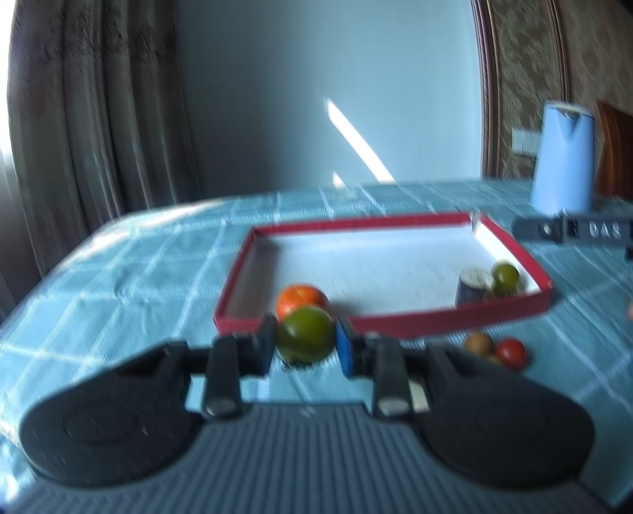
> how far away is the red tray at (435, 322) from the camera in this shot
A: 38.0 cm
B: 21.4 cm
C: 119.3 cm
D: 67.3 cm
B
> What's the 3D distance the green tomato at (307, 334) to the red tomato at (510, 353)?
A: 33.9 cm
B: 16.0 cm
B
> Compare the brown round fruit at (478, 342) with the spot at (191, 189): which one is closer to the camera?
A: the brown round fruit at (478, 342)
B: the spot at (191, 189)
A
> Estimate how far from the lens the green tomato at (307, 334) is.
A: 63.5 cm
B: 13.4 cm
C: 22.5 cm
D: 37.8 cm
B
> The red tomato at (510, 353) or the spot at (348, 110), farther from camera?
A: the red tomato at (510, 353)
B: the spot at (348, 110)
B
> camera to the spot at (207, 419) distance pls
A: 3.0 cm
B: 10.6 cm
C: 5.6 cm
C
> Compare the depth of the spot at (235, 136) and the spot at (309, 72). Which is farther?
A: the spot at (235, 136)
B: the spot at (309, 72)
A
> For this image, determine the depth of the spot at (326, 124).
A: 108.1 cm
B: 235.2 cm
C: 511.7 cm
A
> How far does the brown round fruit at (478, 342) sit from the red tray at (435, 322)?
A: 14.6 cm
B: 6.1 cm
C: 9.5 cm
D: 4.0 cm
D
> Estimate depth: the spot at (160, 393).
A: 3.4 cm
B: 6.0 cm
B
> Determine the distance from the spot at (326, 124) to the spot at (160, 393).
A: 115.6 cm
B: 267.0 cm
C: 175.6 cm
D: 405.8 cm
A
